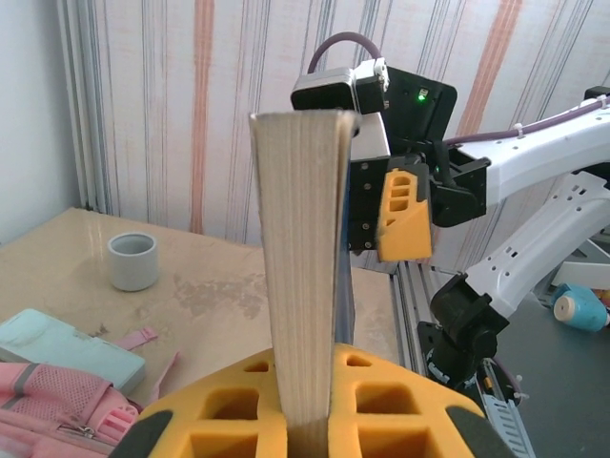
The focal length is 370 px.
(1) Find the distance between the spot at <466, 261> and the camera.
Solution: The spot at <466, 261> sits about 82.5 cm away.
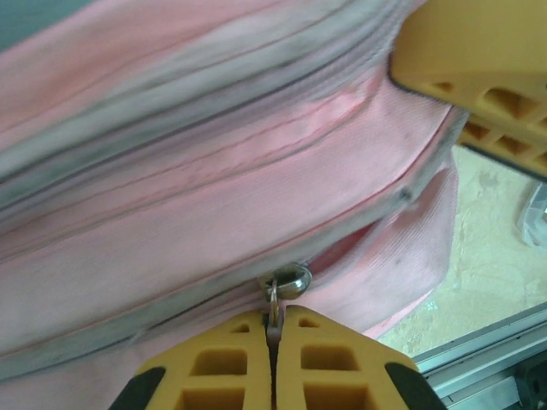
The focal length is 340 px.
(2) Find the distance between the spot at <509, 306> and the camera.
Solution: The spot at <509, 306> sits about 30.3 cm away.
